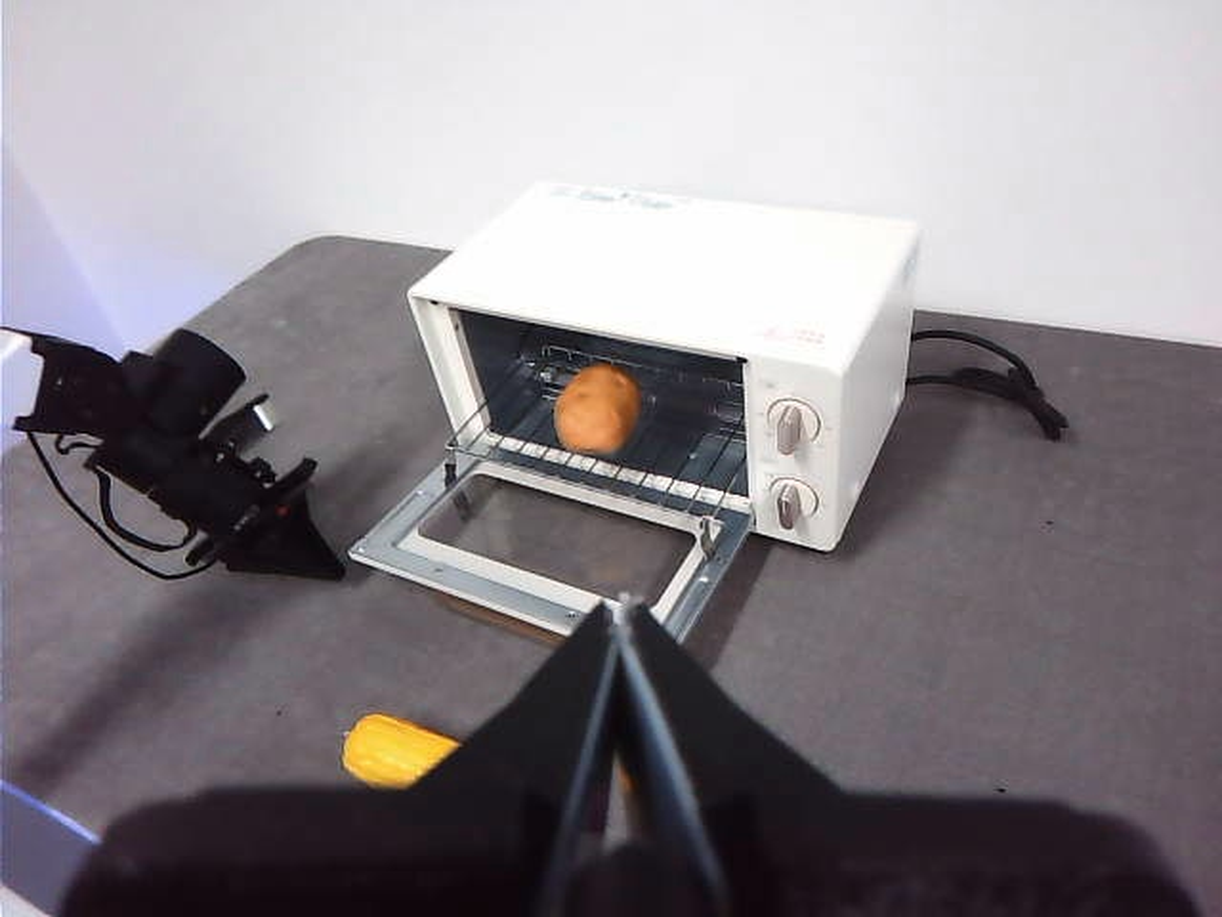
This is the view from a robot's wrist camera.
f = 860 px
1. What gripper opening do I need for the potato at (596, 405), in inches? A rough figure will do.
about 3 inches
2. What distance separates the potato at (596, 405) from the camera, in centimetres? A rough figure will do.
about 68 centimetres
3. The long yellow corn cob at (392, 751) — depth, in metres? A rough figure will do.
about 0.57 metres
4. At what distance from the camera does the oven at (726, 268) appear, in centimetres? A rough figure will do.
about 66 centimetres
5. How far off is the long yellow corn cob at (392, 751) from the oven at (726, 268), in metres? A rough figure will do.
about 0.42 metres
